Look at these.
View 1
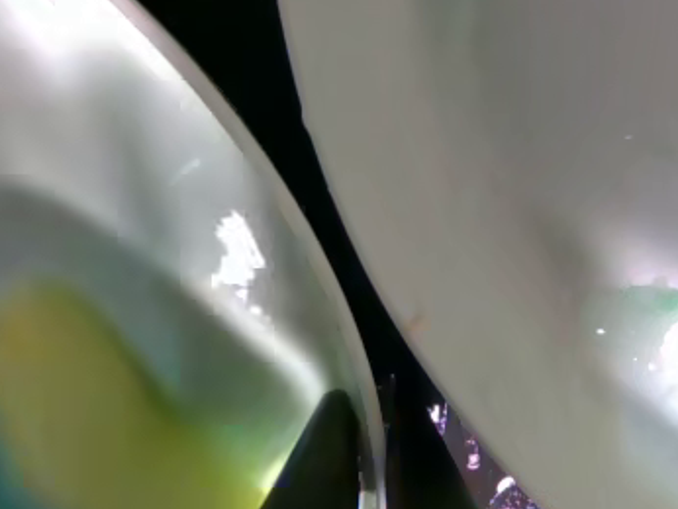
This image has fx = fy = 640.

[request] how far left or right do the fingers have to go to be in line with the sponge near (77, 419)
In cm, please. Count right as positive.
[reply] -4.9
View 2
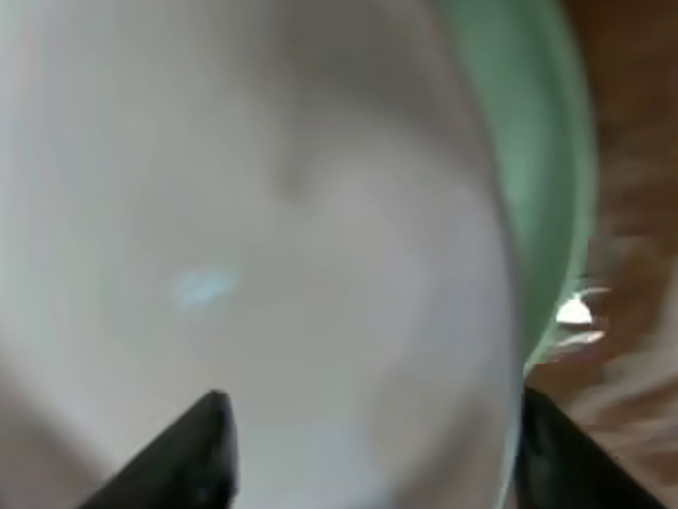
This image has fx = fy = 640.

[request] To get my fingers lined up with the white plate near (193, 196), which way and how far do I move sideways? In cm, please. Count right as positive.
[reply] -5.0
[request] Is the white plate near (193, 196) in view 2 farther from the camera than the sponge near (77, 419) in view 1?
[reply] yes
